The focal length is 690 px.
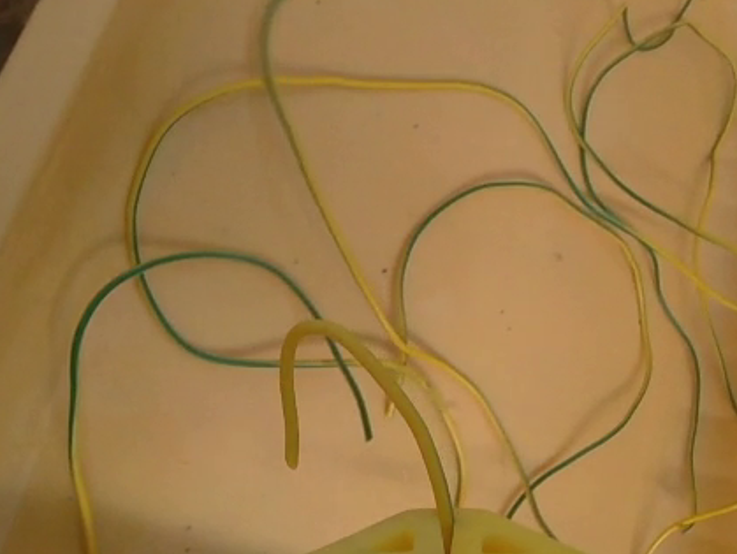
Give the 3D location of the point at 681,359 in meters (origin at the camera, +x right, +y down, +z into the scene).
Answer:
(0.117, 0.031, 0.246)

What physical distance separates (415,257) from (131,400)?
0.082m

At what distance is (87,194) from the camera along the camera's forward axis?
0.144m

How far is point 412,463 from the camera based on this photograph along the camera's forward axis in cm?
18.7

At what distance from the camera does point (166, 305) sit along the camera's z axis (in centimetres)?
15.7

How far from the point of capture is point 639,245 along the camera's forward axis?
0.242m

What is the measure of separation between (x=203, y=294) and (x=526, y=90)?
0.124 metres

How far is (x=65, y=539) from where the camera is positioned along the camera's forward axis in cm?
14.3

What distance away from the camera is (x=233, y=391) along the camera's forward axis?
16.4 cm

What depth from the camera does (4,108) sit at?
8.4cm

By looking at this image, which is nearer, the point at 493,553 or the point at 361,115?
the point at 493,553

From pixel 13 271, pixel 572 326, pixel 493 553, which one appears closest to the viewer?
pixel 493 553

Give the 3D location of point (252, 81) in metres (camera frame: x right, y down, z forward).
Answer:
(-0.028, -0.047, 0.172)

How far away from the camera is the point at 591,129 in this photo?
0.769ft

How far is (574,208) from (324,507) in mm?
125

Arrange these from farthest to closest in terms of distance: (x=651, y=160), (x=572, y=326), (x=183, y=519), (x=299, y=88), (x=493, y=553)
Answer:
(x=651, y=160) > (x=572, y=326) > (x=299, y=88) > (x=183, y=519) > (x=493, y=553)

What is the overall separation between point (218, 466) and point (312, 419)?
0.082 ft

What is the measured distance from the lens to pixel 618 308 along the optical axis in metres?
0.233

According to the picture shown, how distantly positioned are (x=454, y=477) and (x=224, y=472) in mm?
67

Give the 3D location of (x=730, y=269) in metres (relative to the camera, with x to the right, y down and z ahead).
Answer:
(0.142, -0.003, 0.257)

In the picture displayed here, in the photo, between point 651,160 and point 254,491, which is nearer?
point 254,491

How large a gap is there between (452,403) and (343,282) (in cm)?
4.8

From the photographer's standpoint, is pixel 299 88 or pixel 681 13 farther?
pixel 681 13
